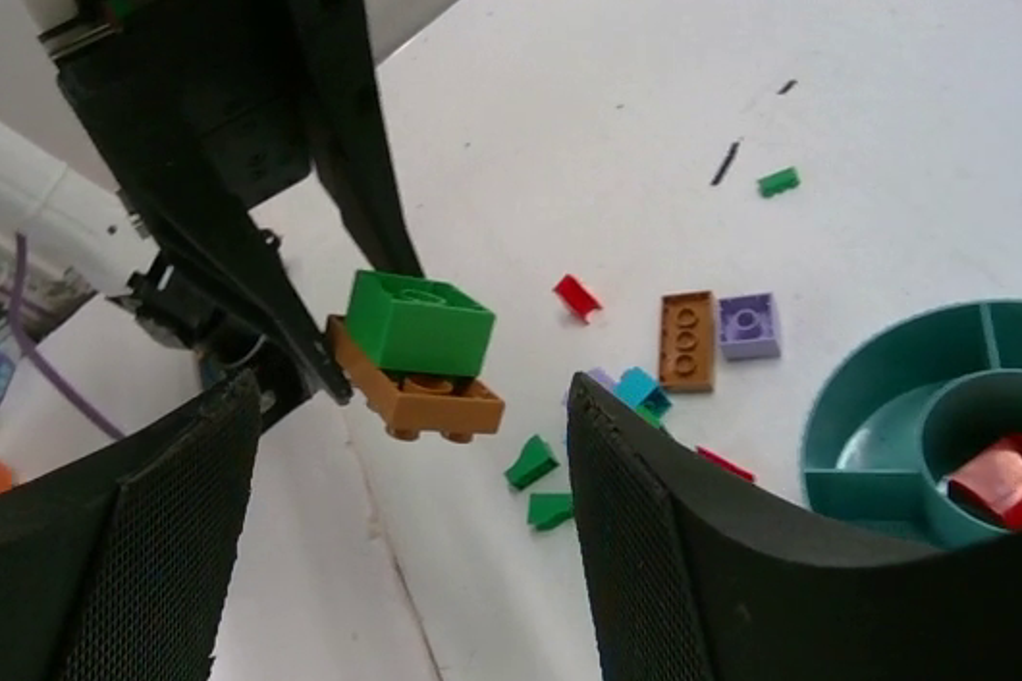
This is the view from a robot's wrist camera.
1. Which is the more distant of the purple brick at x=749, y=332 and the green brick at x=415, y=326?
purple brick
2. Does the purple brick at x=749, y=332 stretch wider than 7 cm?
No.
